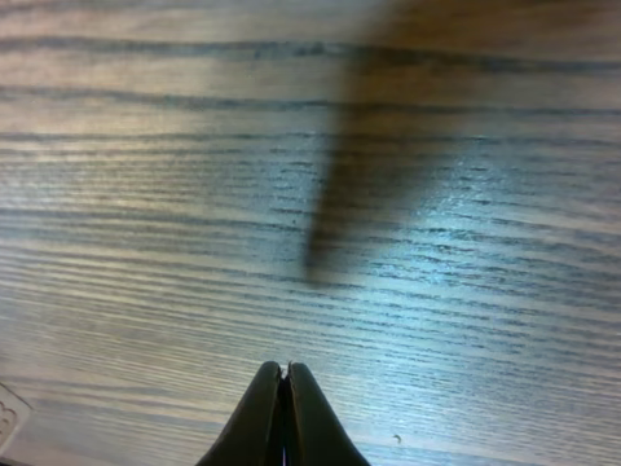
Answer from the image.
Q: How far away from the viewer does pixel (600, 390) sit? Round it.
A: about 11 cm
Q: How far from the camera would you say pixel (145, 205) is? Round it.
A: about 10 cm
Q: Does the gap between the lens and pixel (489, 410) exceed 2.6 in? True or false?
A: true
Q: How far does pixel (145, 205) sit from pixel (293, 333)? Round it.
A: about 5 cm
